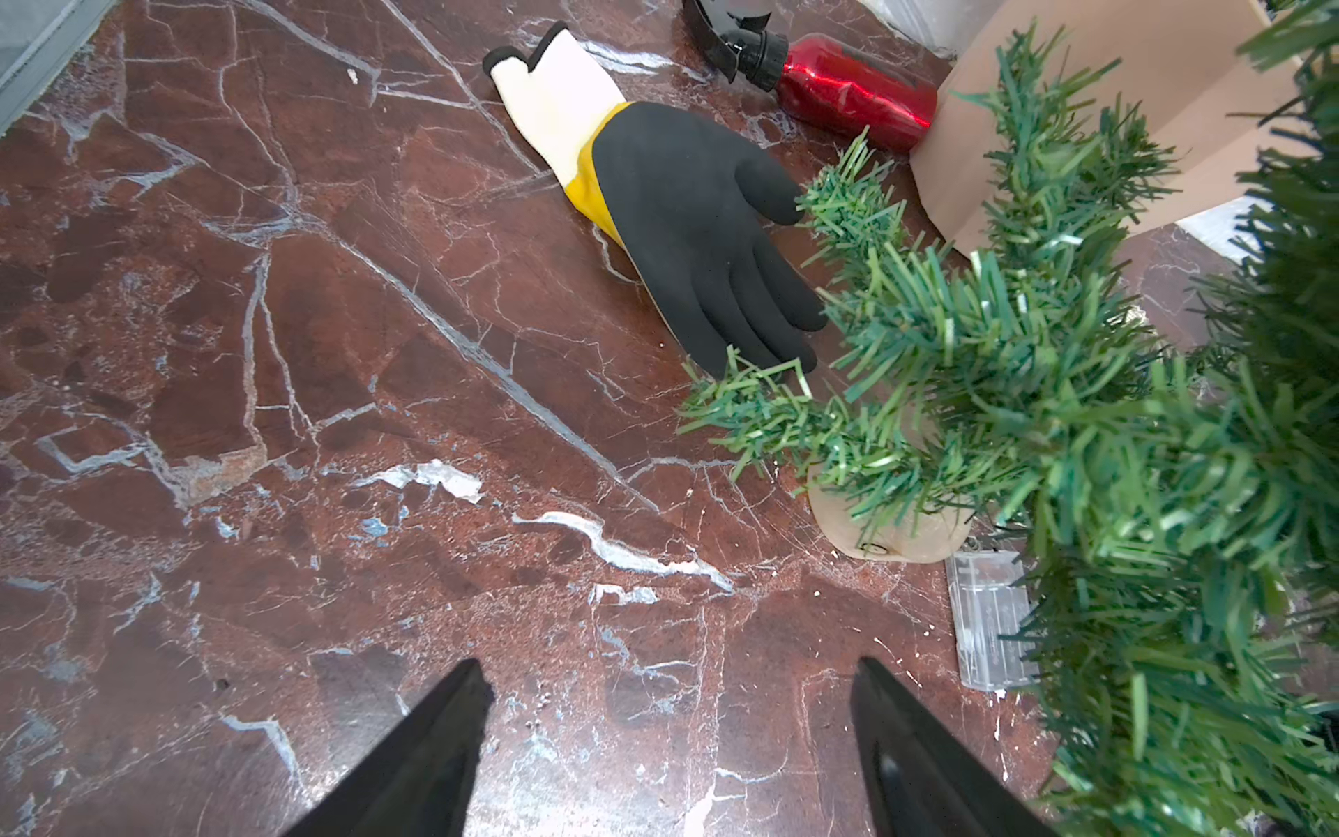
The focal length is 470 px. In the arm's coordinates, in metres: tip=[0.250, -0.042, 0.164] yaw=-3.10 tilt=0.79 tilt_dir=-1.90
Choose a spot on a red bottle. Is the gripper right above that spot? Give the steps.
Red bottle: pixel (855, 93)
Where the gripper would land: (561, 602)
Error right in the picture ≈ 0.183 m
Error up in the picture ≈ 0.313 m
Picture right, in the arm's axes = (cos(yaw), sin(yaw)) = (cos(-3.10), sin(-3.10)) = (-0.999, -0.042)
Picture up, in the arm's axes = (-sin(yaw), cos(yaw)) = (0.042, -0.999)
Move = error right × picture right + error up × picture up = 0.183 × (-0.999, -0.042) + 0.313 × (0.042, -0.999) = (-0.170, -0.320) m
Target = tip + move = (0.250, -0.042) + (-0.170, -0.320) = (0.080, -0.362) m
Length of the move = √((-0.170)² + (-0.320)²) = 0.362 m
Lined up (within 0.02 m)? 0.362 ≥ 0.02, so no
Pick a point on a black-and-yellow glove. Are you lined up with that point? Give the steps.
Black-and-yellow glove: pixel (688, 216)
Where the gripper would land: (561, 602)
Error right in the picture ≈ 0.057 m
Error up in the picture ≈ 0.197 m
Picture right, in the arm's axes = (cos(yaw), sin(yaw)) = (cos(-3.10), sin(-3.10)) = (-0.999, -0.042)
Picture up, in the arm's axes = (-sin(yaw), cos(yaw)) = (0.042, -0.999)
Move = error right × picture right + error up × picture up = 0.057 × (-0.999, -0.042) + 0.197 × (0.042, -0.999) = (-0.049, -0.199) m
Target = tip + move = (0.250, -0.042) + (-0.049, -0.199) = (0.201, -0.241) m
Length of the move = √((-0.049)² + (-0.199)²) = 0.205 m
Lined up (within 0.02 m)? 0.205 ≥ 0.02, so no
